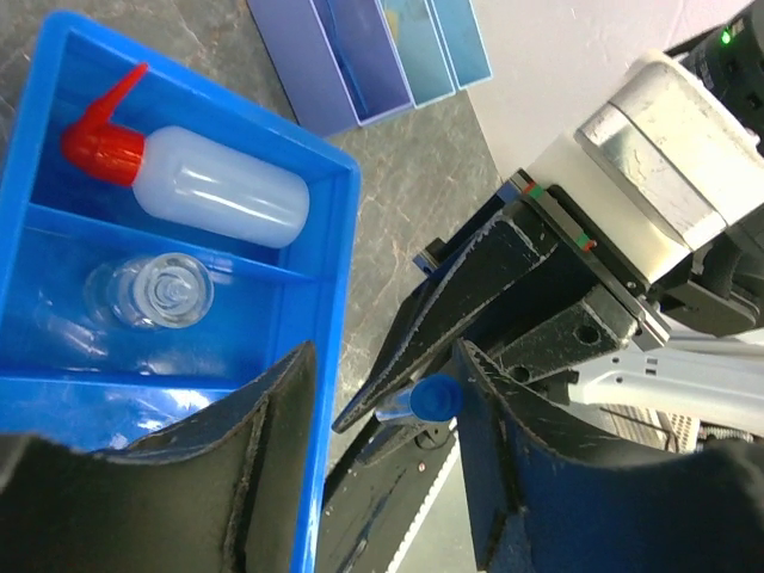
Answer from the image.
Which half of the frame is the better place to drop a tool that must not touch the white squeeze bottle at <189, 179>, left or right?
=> right
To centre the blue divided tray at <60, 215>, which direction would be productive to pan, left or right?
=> left
